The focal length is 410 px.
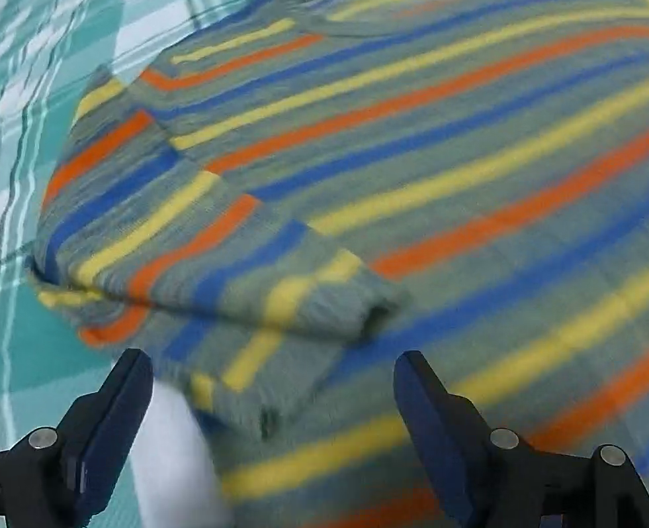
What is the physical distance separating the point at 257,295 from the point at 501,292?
8.0 cm

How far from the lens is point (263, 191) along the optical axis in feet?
0.526

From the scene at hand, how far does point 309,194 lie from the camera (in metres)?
0.156

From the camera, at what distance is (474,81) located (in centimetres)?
17.0

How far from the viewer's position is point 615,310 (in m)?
0.111

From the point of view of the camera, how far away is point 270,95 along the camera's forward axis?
0.623 ft

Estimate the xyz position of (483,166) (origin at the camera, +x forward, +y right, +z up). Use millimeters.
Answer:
(148, 63, 37)

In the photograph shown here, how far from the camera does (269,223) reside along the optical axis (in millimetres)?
148

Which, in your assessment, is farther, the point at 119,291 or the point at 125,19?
the point at 125,19

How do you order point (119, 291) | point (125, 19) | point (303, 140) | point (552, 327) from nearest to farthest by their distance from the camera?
point (552, 327)
point (119, 291)
point (303, 140)
point (125, 19)

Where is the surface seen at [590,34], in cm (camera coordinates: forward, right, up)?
(16.9, 15.8, 12.5)

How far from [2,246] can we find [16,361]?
0.083m

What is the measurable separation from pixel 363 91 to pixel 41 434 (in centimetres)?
18.2

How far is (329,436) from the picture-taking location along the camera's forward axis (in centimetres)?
11.5

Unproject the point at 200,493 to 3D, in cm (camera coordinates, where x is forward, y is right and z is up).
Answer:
(11.5, -3.9, -7.7)

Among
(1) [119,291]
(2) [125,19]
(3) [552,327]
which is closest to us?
(3) [552,327]

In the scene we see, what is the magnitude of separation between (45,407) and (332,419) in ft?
0.399

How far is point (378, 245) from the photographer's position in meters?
0.140

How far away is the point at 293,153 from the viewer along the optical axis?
0.551 ft

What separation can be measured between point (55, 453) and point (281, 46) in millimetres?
223

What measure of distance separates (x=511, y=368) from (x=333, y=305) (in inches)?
2.34

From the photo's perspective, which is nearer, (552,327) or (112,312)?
(552,327)
